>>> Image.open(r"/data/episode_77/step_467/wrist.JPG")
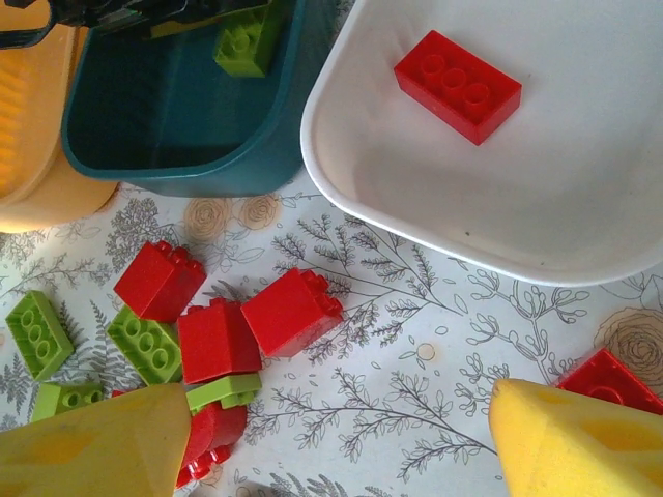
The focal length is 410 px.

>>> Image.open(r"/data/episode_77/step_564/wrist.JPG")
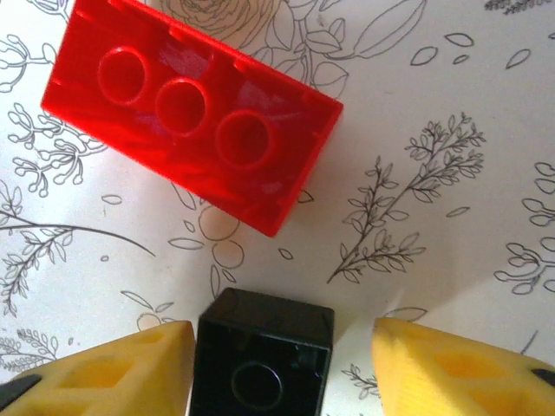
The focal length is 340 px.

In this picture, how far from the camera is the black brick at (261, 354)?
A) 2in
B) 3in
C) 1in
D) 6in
B
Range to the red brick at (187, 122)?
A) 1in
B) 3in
B
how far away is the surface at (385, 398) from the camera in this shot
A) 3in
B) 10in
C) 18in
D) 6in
A
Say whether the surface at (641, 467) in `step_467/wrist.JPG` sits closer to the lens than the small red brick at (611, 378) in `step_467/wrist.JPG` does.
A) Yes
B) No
A
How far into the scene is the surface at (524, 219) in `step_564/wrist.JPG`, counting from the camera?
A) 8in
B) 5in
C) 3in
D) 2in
C
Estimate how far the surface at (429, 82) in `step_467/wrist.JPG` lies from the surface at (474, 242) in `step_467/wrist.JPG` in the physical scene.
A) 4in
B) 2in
A
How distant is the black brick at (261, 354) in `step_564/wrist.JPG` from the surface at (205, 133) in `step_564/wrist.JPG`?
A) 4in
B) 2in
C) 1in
B
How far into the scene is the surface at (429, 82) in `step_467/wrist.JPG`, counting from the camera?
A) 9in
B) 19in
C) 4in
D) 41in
A
